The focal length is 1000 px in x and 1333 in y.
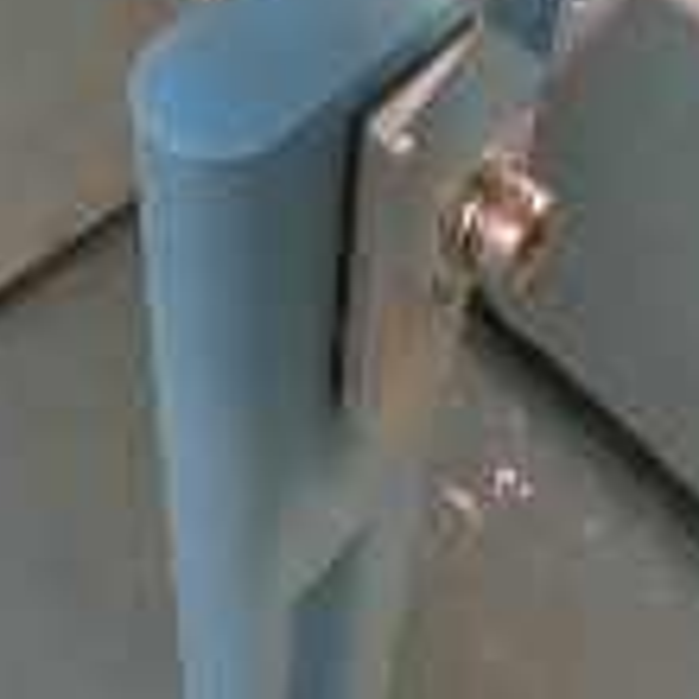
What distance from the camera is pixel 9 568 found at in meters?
0.256

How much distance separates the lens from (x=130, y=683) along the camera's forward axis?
239 millimetres

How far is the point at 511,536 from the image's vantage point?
268mm

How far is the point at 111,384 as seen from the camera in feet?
0.962

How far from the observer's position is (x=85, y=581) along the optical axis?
0.255 meters

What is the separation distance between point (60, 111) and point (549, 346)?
0.523 ft

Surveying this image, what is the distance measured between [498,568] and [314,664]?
69 millimetres

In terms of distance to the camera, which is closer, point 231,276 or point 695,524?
point 231,276

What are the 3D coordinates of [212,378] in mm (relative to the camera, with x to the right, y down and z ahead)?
(-18, 3, 134)

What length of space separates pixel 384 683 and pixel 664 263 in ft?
0.383

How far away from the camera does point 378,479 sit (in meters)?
0.178

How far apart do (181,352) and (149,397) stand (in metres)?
0.161

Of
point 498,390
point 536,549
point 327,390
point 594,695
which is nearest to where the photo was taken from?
point 327,390

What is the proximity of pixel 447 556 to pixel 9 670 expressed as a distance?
0.379 ft

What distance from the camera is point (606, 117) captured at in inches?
11.50

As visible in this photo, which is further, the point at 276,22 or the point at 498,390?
the point at 498,390

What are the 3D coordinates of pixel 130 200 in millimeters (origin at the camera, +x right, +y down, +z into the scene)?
(-71, -36, 326)

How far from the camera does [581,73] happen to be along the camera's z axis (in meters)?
0.299

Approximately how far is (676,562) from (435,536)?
0.206 ft

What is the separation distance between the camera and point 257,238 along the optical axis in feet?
0.400

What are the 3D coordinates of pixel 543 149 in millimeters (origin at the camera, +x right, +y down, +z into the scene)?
(55, -42, 301)

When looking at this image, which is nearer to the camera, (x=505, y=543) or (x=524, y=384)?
(x=505, y=543)

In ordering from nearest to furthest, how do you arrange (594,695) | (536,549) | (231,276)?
1. (231,276)
2. (594,695)
3. (536,549)
